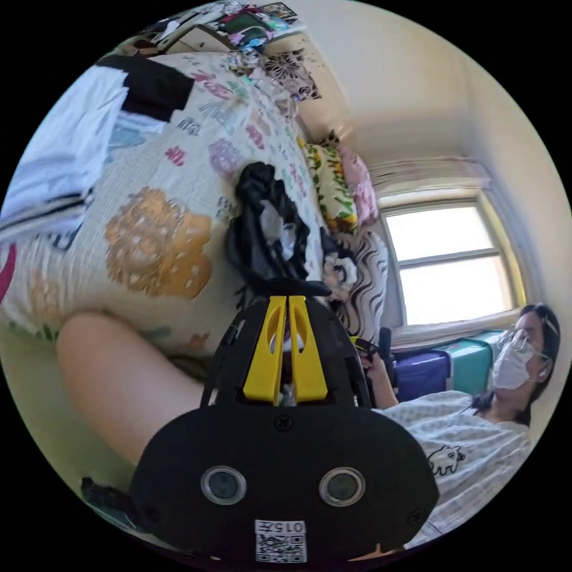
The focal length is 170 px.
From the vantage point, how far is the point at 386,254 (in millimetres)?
1256

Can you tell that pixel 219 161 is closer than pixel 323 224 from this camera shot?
Yes

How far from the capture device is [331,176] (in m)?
1.189

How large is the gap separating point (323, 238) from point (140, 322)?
103.2 cm

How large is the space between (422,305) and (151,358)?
6.274ft

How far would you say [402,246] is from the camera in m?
1.563

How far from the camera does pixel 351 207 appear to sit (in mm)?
1212

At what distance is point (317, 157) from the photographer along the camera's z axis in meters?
1.154

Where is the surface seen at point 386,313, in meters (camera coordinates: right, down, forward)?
(0.884, 0.188, 1.348)

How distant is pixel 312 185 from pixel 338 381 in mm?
1365

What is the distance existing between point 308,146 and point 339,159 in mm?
340

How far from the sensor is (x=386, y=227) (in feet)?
5.086

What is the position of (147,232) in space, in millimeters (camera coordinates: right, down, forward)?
(-203, -87, 181)

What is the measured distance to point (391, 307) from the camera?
1347 millimetres

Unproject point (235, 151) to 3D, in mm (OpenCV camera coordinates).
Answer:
(-151, -405, 366)

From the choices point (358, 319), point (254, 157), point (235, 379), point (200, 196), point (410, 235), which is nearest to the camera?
point (235, 379)

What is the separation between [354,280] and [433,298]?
111.4 centimetres

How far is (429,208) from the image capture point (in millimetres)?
1425

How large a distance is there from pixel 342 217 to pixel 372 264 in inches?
17.99

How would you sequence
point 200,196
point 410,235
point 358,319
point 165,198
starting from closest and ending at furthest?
point 165,198 < point 200,196 < point 358,319 < point 410,235

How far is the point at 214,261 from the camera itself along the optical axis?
29.6 centimetres

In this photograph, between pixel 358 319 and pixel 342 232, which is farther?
pixel 342 232
